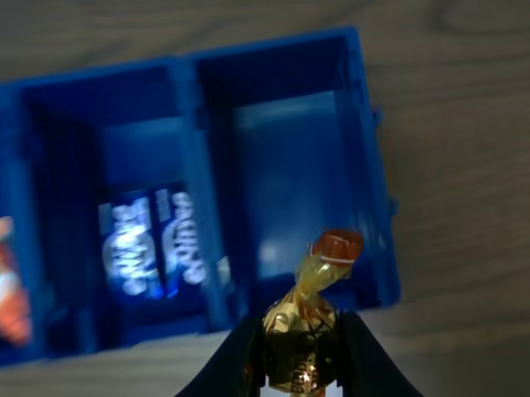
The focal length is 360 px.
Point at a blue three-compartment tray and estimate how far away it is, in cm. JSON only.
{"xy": [242, 120], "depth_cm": 27.4}
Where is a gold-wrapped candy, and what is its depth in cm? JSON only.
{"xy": [299, 320], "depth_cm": 8.6}
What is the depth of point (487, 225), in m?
0.274
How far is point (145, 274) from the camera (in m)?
0.244
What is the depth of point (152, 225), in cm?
24.3
